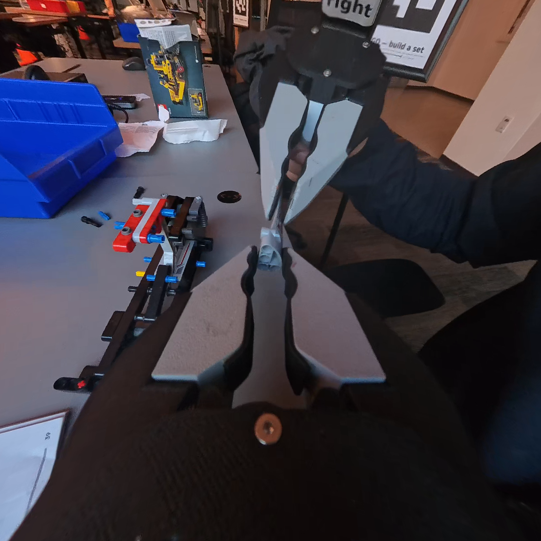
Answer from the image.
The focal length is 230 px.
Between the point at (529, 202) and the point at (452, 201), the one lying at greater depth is the point at (452, 201).
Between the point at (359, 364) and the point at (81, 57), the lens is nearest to the point at (359, 364).
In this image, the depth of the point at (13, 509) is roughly 11.7 centimeters.
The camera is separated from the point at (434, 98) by 436.4 centimeters.
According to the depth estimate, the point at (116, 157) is 40.5 centimeters from the camera.
